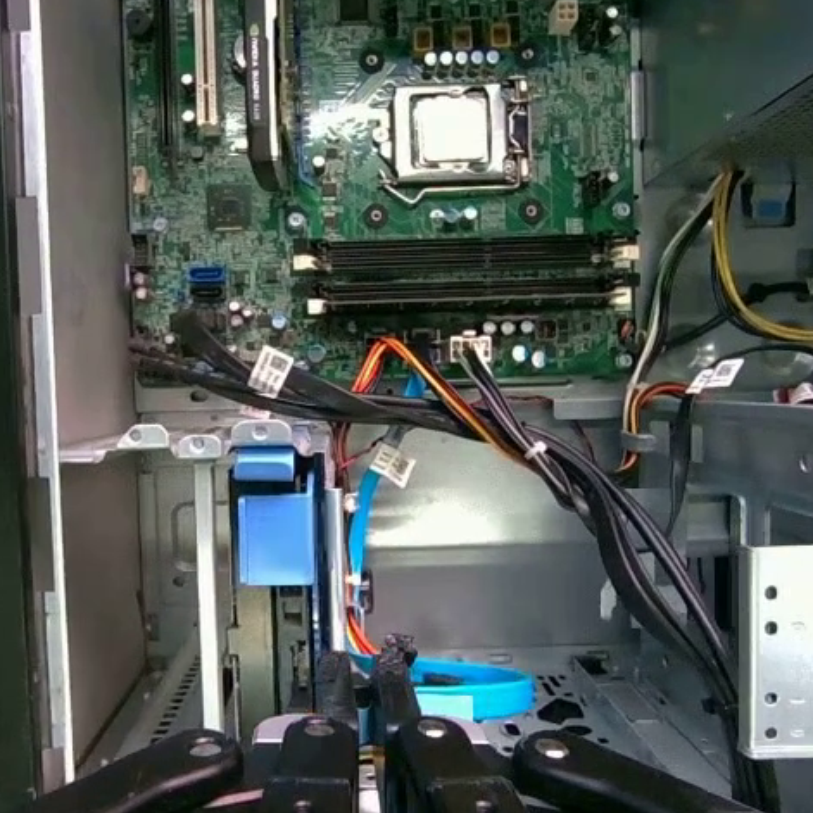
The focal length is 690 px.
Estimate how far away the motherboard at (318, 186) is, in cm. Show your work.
Real size ≈ 24.5 cm
Edge pixels: (130, 186), (632, 186)
Apparent size = 632 - 130 = 502 px
Distance from the camera = focal length × real size / apparent size = 690 × 24.5 / 502 = 33.7 cm
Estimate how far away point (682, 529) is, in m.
0.291
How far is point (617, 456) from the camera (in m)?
0.345
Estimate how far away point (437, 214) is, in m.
0.334
